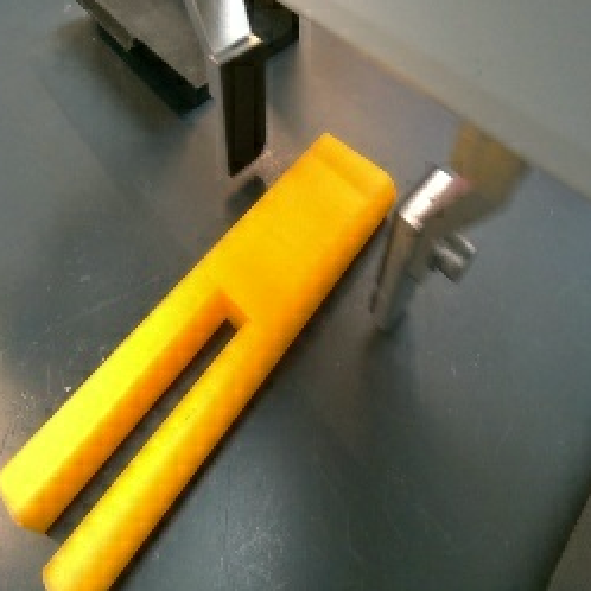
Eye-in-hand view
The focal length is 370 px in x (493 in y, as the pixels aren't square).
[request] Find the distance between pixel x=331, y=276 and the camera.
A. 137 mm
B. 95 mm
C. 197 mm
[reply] A
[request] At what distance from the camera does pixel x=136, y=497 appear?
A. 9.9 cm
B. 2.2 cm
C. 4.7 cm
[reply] A
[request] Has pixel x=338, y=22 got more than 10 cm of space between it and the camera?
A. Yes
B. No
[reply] B
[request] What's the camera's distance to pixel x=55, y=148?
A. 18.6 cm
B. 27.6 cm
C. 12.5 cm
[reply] A
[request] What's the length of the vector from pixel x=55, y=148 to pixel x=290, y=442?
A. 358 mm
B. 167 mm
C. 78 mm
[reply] B
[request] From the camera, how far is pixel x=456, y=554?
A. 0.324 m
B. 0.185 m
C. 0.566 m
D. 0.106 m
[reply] D
